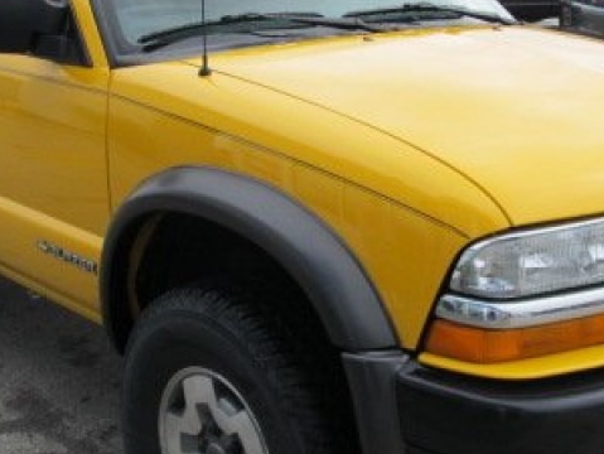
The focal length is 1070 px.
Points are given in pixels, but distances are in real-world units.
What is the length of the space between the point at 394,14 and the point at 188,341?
1391 millimetres

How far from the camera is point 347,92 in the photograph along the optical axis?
8.43 ft

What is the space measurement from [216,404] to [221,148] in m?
0.61

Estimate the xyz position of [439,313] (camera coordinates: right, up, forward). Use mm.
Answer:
(273, -171, 2137)

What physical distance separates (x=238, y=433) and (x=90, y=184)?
906 mm

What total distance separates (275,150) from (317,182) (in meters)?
0.15

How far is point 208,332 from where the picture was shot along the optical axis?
2477mm

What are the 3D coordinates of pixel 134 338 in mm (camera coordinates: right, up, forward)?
(-429, -285, 2753)

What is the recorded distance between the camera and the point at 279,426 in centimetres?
235

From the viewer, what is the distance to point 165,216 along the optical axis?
2.78m

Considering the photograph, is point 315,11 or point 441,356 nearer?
point 441,356

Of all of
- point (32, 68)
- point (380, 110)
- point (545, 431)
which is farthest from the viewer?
point (32, 68)

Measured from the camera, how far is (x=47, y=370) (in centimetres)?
414

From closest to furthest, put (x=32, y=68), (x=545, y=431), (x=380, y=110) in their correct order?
(x=545, y=431), (x=380, y=110), (x=32, y=68)

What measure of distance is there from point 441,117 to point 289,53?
2.16 feet

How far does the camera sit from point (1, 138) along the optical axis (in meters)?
3.39

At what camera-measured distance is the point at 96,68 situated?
2.95 m

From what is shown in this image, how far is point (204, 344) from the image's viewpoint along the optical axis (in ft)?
8.19

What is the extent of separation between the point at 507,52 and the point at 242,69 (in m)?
0.82

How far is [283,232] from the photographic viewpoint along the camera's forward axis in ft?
7.61

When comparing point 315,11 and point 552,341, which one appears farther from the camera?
point 315,11

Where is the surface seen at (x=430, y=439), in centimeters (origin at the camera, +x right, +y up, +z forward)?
(25, -42, 213)

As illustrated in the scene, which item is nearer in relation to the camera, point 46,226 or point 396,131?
point 396,131
